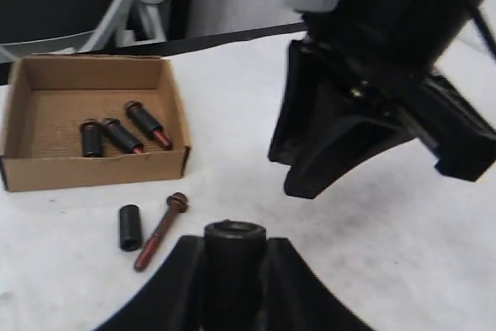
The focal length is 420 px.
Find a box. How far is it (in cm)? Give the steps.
Position in the image: (93, 173)
Opposite edges: (1, 125), (184, 111)
Size in pixels = √((184 − 1)² + (125 − 111)²) = 184 px
Actual size ≈ 16.0 cm
Depth = focal length × actual size ÷ size in pixels = 420 × 16.0 ÷ 184 = 36.5 cm
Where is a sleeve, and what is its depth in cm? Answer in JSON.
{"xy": [233, 310], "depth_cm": 10.7}
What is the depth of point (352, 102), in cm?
20.4
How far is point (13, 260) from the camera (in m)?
0.31
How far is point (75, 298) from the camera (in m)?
0.30
